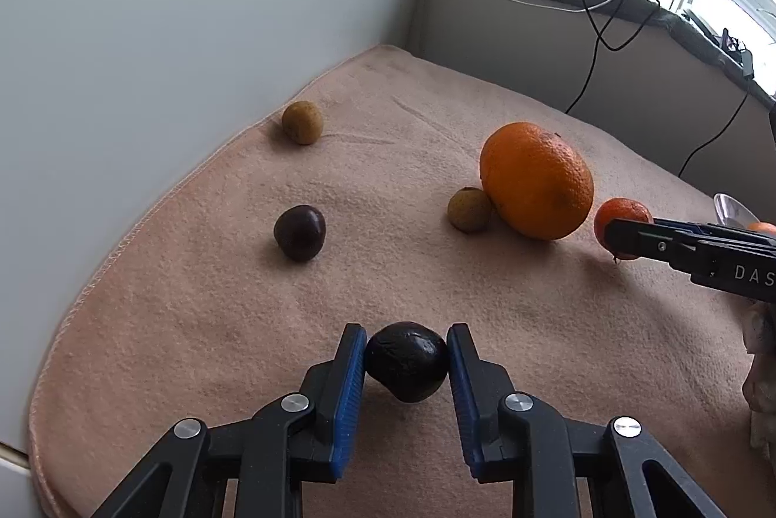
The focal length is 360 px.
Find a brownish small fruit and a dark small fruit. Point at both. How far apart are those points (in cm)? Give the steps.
Brownish small fruit: at (301, 116), depth ≈ 21.5 cm
Dark small fruit: at (405, 355), depth ≈ 10.8 cm
Offset across the image ≈ 13.3 cm
Depth offset = 21.5 − 10.8 = 10.7 cm
Total distance = √(offset across the image² + depth offset²) = √(13.3² + 10.7²) = 17.1 cm
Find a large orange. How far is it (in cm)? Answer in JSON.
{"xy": [539, 186], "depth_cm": 17.5}
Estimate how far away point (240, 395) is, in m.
0.11
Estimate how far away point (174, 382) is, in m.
0.11
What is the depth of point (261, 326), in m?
0.13
